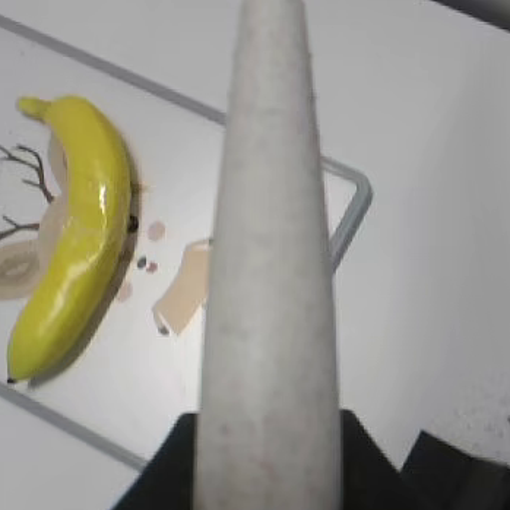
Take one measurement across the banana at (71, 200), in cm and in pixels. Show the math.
Actual size ≈ 15.4 cm
Opposite edges: (66, 353), (76, 96)
Size in pixels = √((76 - 66)² + (353 - 96)²) = 257 px
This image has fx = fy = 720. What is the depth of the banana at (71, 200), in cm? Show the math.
Distance from the camera = focal length · actual size / size in pixels = 720 · 15.4 / 257 = 43.1 cm
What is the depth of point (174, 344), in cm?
42.9
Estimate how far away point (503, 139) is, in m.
0.421
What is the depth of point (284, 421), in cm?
8.9
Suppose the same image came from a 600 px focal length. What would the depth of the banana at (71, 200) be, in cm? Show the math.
Distance from the camera = focal length · actual size / size in pixels = 600 · 15.4 / 257 = 36.0 cm
